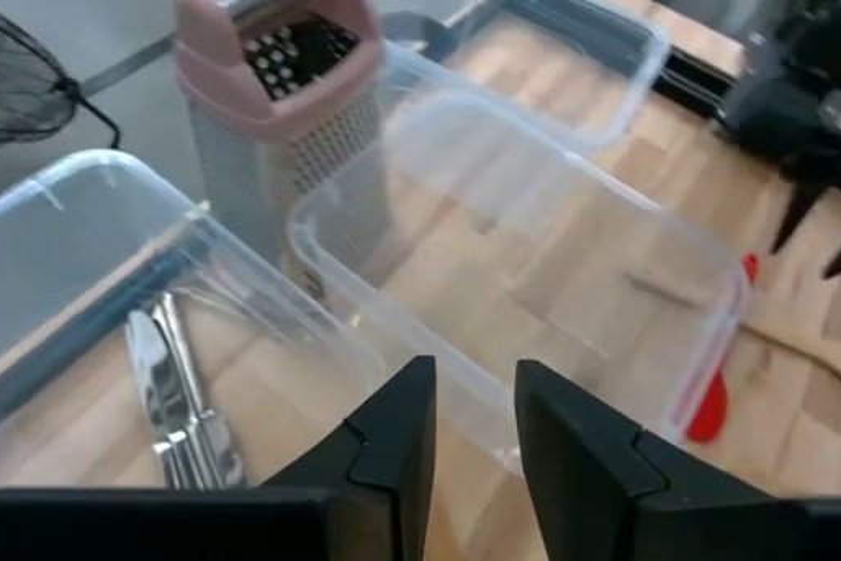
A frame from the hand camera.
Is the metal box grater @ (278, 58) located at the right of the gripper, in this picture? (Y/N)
N.
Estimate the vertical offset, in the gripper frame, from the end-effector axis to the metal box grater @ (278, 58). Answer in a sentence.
The gripper's vertical error to the metal box grater @ (278, 58), expressed in its own frame, is 8.7 centimetres up.
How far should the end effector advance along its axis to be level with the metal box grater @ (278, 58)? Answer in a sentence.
The axial distance from the jaws to the metal box grater @ (278, 58) is 30.0 centimetres.
